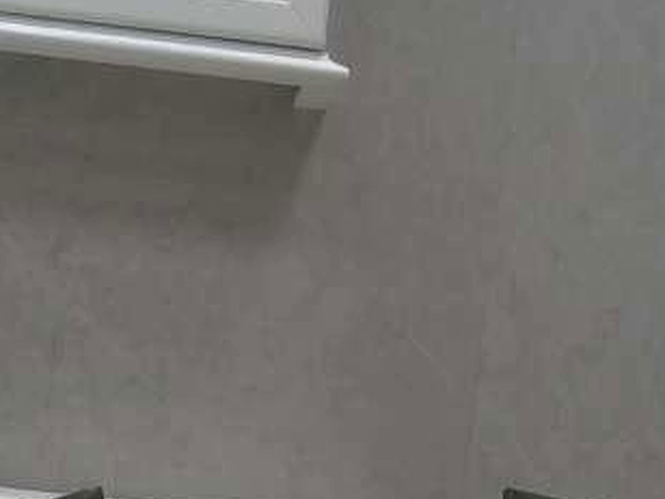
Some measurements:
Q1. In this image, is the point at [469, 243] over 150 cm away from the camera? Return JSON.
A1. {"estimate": false}

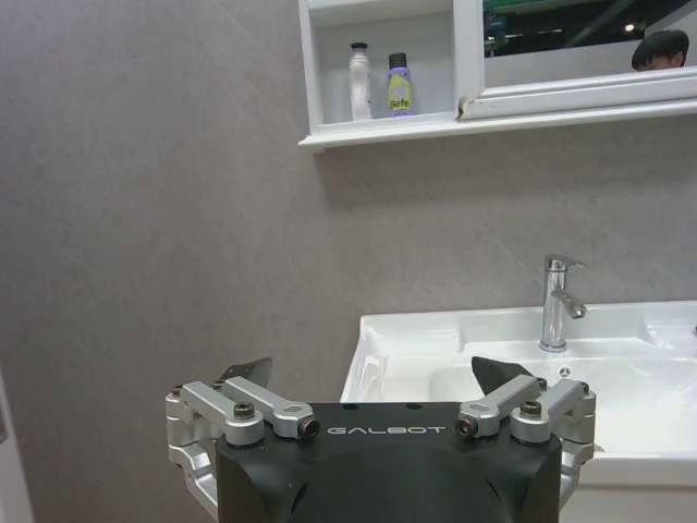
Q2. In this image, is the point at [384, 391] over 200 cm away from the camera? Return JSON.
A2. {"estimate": false}

